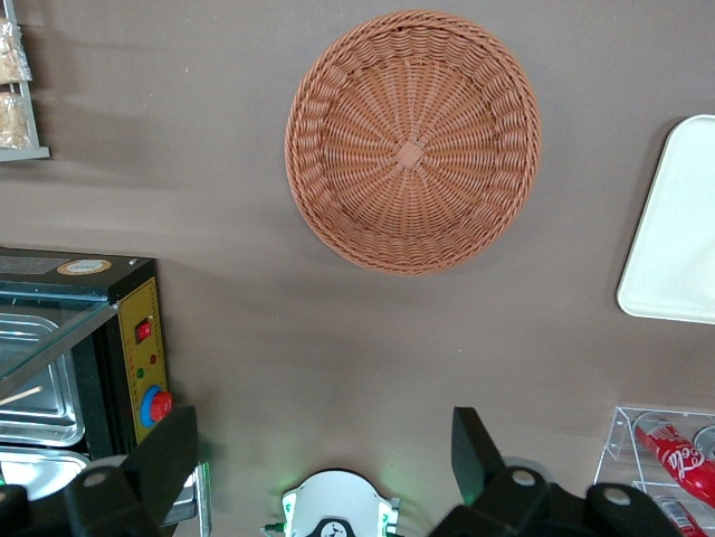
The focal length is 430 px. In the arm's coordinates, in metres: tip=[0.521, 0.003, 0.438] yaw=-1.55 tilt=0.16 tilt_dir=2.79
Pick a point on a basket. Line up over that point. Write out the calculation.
Basket: at (413, 133)
Spot straight below the gripper: (367, 213)
Gap right in the picture: about 0.058 m
Gap up in the picture: about 0.100 m
Picture right, in the arm's axes = (cos(yaw), sin(yaw)) = (cos(-1.55), sin(-1.55)) = (0.021, -1.000)
Picture up, in the arm's axes = (-sin(yaw), cos(yaw)) = (1.000, 0.021)
Move = gap right * picture right + gap up * picture up = 0.058 * (0.021, -1.000) + 0.100 * (1.000, 0.021) = (0.101, -0.056) m
Goal = tip + move = (0.521, 0.003) + (0.101, -0.056) = (0.622, -0.053) m
Distance to move = sqrt(0.101^2 + (-0.056)^2) = 0.115 m
Lined up to begin with (within 0.02 m)? 0.115 >= 0.02, so no
